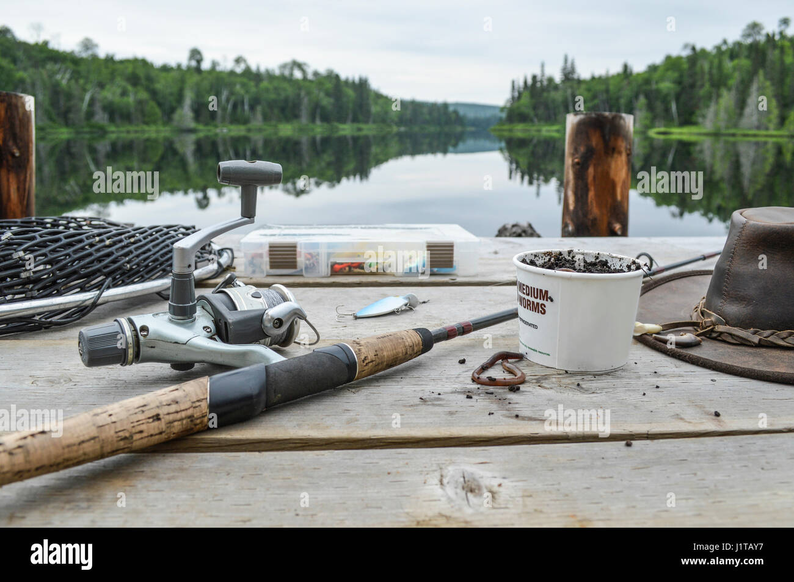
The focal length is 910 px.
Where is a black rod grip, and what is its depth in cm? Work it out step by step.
Location: (277, 383)
Edges: (211, 405), (355, 357)
Span in the image = sqrt((355 - 211)^2 + (405 - 357)^2) = 152 px
Physical span: about 9.7 cm
Distance = focal length * physical span / span in the image = 910 * 9.7 / 152 = 58.1 cm
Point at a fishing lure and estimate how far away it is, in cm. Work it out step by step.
Location: (384, 306)
Edges: (336, 316), (429, 299)
Span in the image = sqrt((429 - 336)^2 + (316 - 299)^2) = 95 px
Physical span: about 8.5 cm
Distance = focal length * physical span / span in the image = 910 * 8.5 / 95 = 81.4 cm
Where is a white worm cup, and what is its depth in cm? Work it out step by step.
Location: (576, 312)
Edges: (519, 308), (635, 316)
Span in the image = sqrt((635 - 519)^2 + (316 - 308)^2) = 116 px
Physical span: about 8.4 cm
Distance = focal length * physical span / span in the image = 910 * 8.4 / 116 = 65.9 cm
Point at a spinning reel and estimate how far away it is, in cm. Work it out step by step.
Location: (206, 315)
Edges: (87, 365), (280, 182)
Span in the image = sqrt((280 - 87)^2 + (365 - 182)^2) = 266 px
Physical span: about 18.5 cm
Distance = focal length * physical span / span in the image = 910 * 18.5 / 266 = 63.3 cm
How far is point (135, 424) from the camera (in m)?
0.530
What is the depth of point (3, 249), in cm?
72.2
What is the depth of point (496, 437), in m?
0.562
